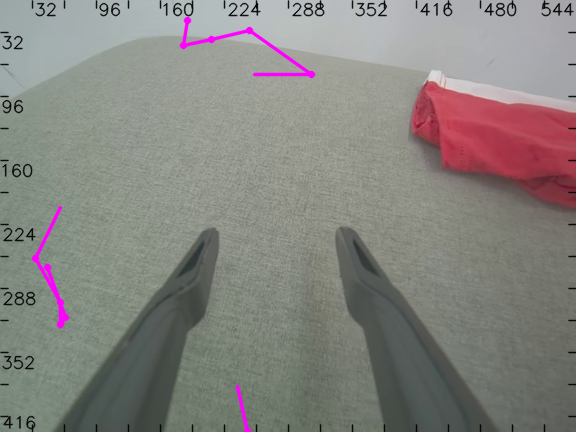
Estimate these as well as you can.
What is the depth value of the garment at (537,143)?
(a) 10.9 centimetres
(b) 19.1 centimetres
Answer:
(b)
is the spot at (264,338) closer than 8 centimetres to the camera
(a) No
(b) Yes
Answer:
(a)
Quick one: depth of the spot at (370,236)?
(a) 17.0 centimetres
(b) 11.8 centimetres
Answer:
(a)
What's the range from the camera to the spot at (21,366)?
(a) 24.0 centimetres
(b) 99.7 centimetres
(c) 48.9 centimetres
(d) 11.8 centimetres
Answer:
(d)
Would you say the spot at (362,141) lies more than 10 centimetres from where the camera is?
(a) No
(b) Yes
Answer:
(b)
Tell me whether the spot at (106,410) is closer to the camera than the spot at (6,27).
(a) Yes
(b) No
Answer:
(a)
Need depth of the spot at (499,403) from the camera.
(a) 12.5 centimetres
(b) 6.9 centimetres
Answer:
(a)
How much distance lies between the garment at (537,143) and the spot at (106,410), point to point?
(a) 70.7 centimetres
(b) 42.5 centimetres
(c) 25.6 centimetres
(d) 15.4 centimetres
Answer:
(c)
